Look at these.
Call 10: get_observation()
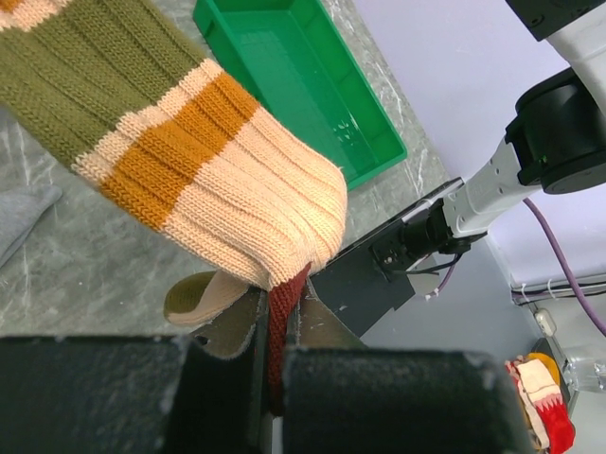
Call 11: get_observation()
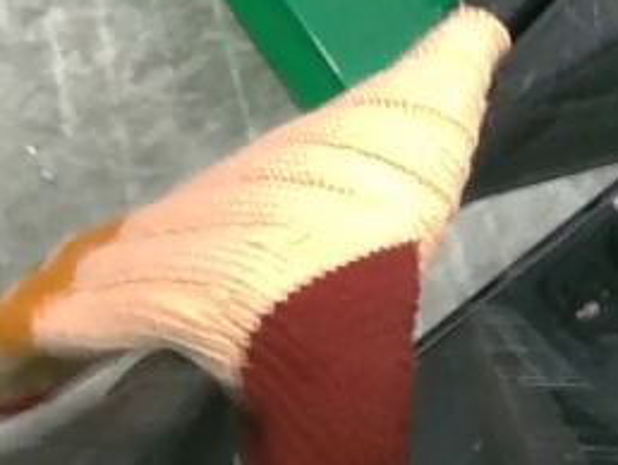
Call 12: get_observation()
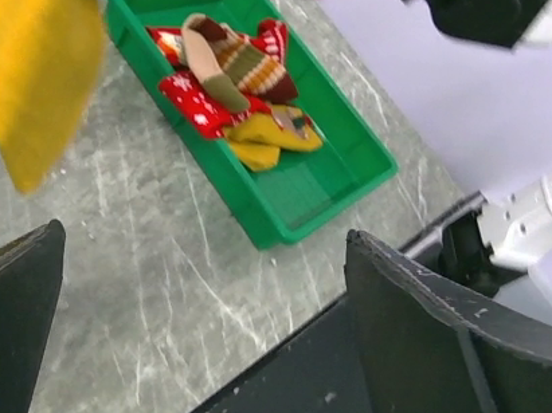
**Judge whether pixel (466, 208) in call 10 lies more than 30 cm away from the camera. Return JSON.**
{"result": true}

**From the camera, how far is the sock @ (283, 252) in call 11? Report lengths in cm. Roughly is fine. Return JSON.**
{"result_cm": 12}

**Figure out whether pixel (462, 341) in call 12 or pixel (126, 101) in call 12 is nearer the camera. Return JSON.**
{"result": "pixel (462, 341) in call 12"}

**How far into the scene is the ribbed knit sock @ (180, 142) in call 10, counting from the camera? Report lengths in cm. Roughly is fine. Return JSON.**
{"result_cm": 11}

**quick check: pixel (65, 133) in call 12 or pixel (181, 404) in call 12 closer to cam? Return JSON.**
{"result": "pixel (65, 133) in call 12"}

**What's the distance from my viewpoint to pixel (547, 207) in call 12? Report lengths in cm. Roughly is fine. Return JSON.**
{"result_cm": 52}

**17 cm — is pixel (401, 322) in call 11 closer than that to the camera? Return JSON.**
{"result": true}

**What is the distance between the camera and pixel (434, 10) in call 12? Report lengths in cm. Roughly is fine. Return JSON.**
{"result_cm": 30}

